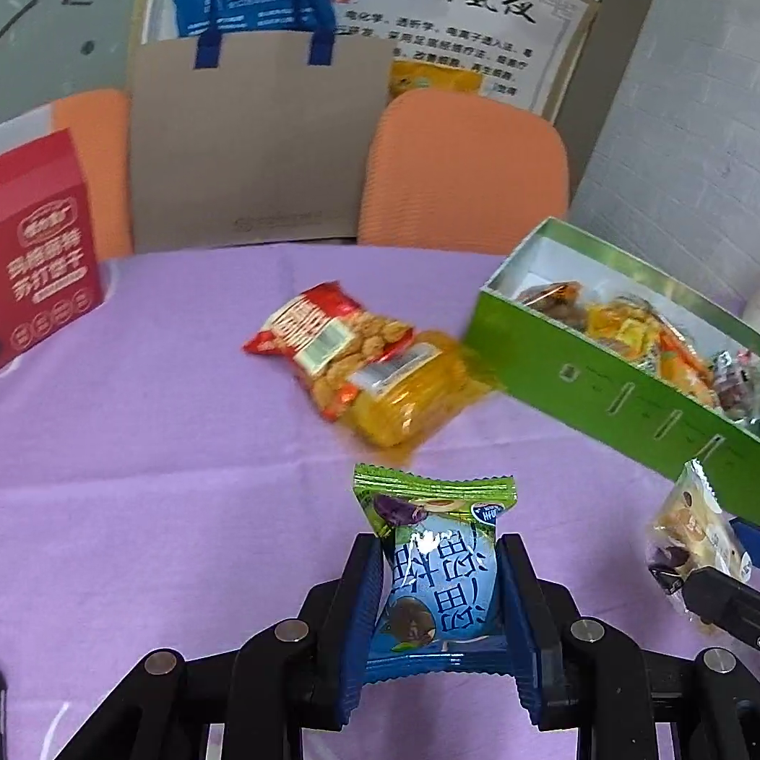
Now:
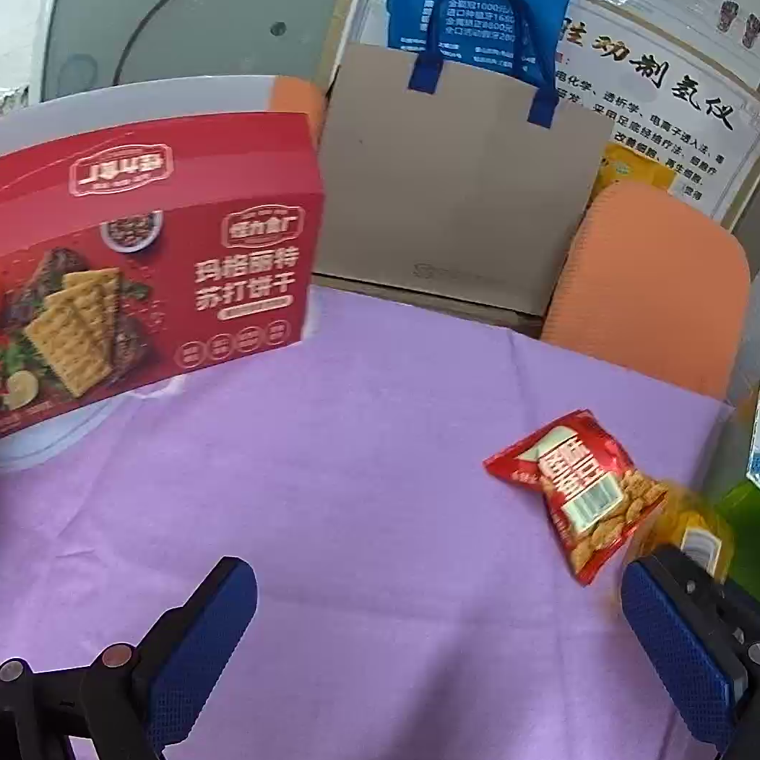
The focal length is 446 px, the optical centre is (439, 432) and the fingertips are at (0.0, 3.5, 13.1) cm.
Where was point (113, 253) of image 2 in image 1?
out of view
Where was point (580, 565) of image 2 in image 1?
[323, 403]
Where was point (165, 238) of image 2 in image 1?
out of view
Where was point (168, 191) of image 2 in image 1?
out of view
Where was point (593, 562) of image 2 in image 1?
[336, 399]
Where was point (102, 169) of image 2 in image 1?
out of view
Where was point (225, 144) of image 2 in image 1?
[12, 172]
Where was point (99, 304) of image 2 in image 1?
out of view
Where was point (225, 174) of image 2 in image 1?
[15, 193]
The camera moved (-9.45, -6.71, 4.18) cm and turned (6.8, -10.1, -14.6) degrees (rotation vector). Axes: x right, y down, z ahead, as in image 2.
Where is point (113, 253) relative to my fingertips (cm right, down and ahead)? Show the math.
Same point in image 1: out of view, so can't triangulate
Depth ≈ 16.1 cm
Right of the camera ≈ -15.9 cm
Down from the camera ≈ -8.7 cm
Offset = (right, down, depth) - fingertips = (-15.9, -8.7, 16.1) - (0.0, 3.5, 13.1) = (-15.9, -12.2, 3.0) cm
Between the fingers? no
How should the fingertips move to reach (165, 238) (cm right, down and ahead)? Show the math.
Same point in image 1: out of view, so can't triangulate
Depth ≈ 17.6 cm
Right of the camera ≈ -13.6 cm
Down from the camera ≈ -9.6 cm
Offset = (right, down, depth) - fingertips = (-13.6, -9.6, 17.6) - (0.0, 3.5, 13.1) = (-13.6, -13.1, 4.5) cm
Between the fingers? no
